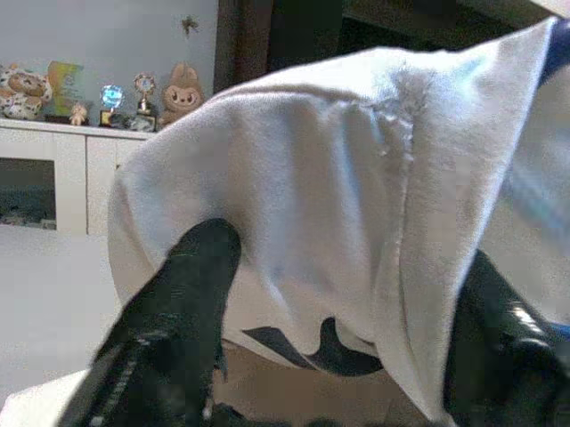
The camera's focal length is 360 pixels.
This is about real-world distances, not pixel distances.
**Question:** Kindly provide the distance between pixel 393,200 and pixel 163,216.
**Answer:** It comes to 2.7 inches.

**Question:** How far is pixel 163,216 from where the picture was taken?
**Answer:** Around 4.2 inches.

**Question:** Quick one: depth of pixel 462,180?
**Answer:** Roughly 2.6 inches from the viewpoint.

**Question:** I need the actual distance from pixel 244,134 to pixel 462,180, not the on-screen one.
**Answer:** Around 2.0 inches.

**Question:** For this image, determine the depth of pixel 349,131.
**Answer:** 3.0 inches.

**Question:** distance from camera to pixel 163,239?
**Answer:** 4.3 inches, roughly.

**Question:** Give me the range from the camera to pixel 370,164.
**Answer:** Pixel 370,164 sits about 3.0 inches away.

